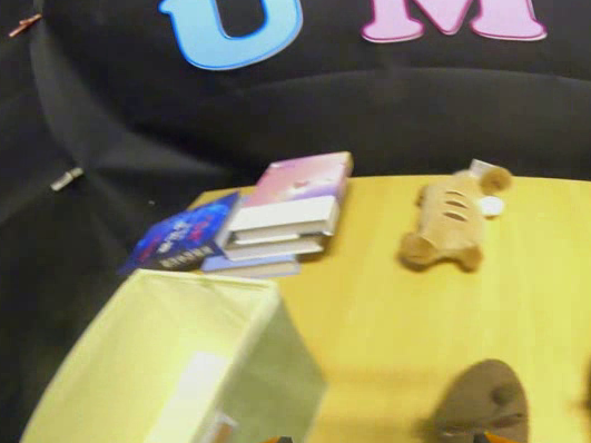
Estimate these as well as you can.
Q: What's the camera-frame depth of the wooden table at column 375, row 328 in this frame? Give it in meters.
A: approx. 0.413 m
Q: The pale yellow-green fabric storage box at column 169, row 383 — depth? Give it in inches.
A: approx. 15.9 in
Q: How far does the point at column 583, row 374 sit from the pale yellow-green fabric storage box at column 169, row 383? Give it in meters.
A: approx. 0.487 m
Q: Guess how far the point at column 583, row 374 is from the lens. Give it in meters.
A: approx. 0.251 m
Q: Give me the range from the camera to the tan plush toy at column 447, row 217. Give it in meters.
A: approx. 0.473 m
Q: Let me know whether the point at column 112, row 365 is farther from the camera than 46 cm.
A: no
